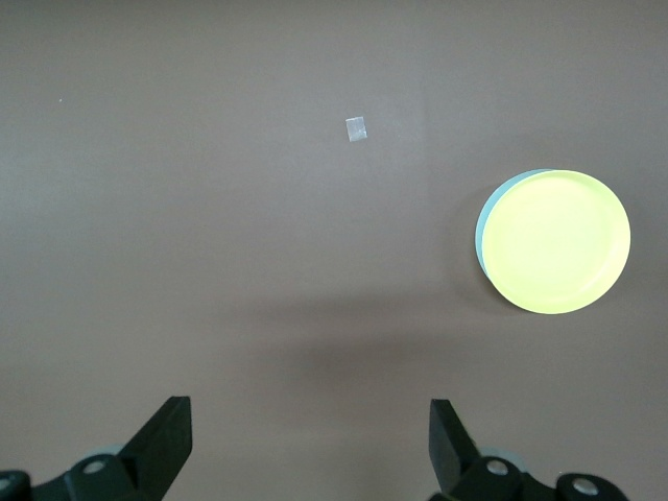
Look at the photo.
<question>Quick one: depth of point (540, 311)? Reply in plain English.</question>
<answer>About 51.8 centimetres from the camera.</answer>
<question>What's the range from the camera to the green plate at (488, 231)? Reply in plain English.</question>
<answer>The depth is 51.6 centimetres.</answer>
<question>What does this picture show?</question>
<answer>A pale yellow-green round plate sits on top of a light blue one on a plain grey-brown surface, with a small whitish square nearby and two gripper fingers at the bottom edge.</answer>
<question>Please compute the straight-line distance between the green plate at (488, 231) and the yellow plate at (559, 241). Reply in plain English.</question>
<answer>Roughly 9.3 centimetres in a straight line.</answer>
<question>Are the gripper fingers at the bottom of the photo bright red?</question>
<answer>No, the gripper fingers are black.</answer>
